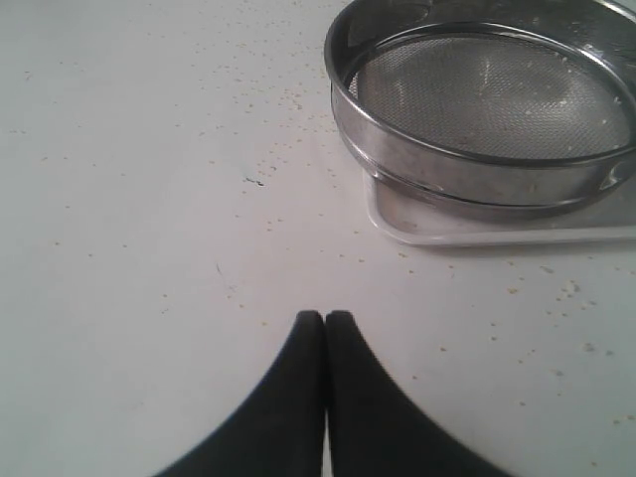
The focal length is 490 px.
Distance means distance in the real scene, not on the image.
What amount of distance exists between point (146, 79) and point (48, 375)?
0.26m

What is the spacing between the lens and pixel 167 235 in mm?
295

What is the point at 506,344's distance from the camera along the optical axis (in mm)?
230

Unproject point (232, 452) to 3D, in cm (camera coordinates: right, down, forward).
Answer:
(-1.1, 3.1, 6.4)

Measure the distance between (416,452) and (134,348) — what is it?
212 mm

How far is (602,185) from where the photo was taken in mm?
255

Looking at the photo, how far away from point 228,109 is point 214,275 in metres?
0.15

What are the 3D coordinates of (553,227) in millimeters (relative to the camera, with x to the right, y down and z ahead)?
(130, 6, 271)

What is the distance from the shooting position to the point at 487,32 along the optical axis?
0.38 meters

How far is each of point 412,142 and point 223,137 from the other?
0.16m

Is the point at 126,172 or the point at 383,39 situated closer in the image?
the point at 126,172

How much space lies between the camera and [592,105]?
0.33 metres

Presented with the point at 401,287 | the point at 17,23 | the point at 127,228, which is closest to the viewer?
the point at 401,287

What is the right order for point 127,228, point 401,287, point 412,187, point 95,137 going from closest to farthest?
point 401,287 → point 412,187 → point 127,228 → point 95,137

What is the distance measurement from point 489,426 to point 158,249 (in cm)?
19.6

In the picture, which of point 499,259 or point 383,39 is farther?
point 383,39

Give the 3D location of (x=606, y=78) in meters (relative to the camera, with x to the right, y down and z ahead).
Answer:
(0.199, -0.095, 0.338)

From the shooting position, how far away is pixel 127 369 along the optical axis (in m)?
0.24

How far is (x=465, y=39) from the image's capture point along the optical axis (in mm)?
386

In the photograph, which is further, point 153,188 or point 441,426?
point 153,188

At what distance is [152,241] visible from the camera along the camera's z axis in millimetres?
292

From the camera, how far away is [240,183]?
0.32 meters

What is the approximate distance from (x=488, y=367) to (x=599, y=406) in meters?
0.05
